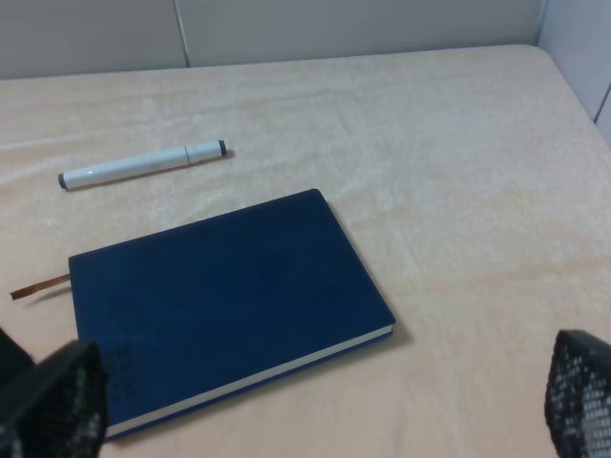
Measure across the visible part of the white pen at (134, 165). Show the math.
Real size ≈ 14.7 cm
Edge pixels: (60, 181), (225, 147)
Apparent size = √((225 - 60)² + (181 - 147)²) = 168 px
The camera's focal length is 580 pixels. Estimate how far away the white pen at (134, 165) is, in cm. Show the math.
Distance from the camera = focal length · real size / apparent size = 580 · 14.7 / 168 = 50.8 cm
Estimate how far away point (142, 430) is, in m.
0.38
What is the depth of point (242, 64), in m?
0.65
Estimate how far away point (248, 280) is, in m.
0.43
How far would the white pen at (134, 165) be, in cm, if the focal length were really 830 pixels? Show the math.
Distance from the camera = focal length · real size / apparent size = 830 · 14.7 / 168 = 72.6 cm
